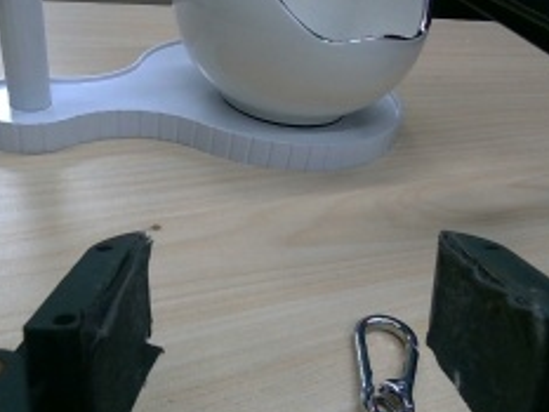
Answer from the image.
1. What distance separates the surface at (335, 309) from the camera?
0.191 m
2. How far is the surface at (90, 10) located from the surface at (408, 330)?
0.389 m
3. How far from the camera would you say the surface at (517, 278) is?
0.084 m
